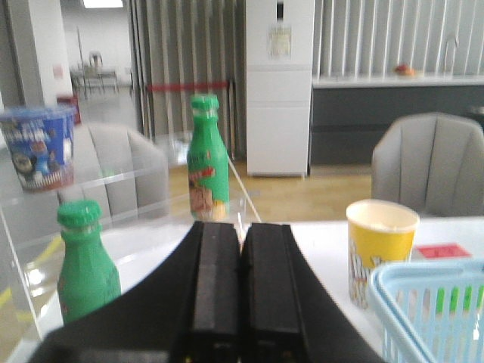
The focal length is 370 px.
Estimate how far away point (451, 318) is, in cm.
50.5
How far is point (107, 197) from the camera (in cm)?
137.6
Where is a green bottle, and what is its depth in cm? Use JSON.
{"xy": [207, 158], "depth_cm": 56.7}
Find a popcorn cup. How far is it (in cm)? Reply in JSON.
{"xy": [375, 228], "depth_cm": 61.4}
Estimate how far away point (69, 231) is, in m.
0.389
